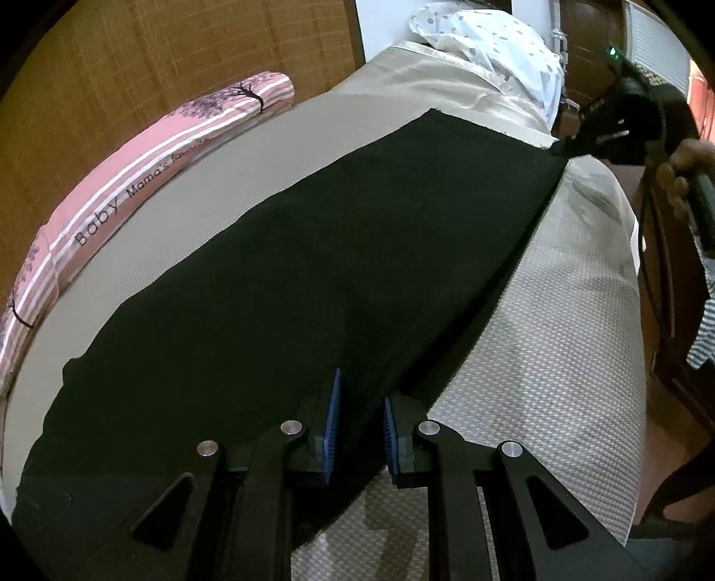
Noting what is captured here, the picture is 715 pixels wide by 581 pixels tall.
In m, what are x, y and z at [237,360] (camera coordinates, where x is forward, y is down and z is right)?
(0.135, 0.031, -0.065)

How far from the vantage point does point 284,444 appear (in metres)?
0.07

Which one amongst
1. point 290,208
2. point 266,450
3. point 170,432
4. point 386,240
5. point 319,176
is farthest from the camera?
point 319,176

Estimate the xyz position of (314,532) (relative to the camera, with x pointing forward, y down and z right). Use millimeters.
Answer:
(89, 101, -19)

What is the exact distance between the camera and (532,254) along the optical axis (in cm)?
16.1

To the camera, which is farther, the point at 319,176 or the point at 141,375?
the point at 319,176

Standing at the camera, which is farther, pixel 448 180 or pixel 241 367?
pixel 448 180

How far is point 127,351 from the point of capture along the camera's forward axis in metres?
0.15

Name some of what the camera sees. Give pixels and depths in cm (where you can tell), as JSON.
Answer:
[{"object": "beige bed sheet", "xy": [549, 322], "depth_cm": 13.3}, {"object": "white dotted cloth", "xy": [491, 40]}, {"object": "wooden wall", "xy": [133, 58]}, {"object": "pink striped pillow", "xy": [133, 165]}]

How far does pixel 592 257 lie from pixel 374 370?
18.5cm

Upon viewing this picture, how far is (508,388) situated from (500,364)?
0.01m

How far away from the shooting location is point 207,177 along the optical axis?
32.4 cm

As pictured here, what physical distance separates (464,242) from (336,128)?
0.31m

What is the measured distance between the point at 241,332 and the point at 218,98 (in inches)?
19.31

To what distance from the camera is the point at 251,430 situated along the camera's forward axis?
11.5 centimetres

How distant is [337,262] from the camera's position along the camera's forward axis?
0.543ft

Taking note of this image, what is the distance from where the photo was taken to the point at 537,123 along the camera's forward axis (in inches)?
18.81

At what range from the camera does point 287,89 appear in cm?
40.9
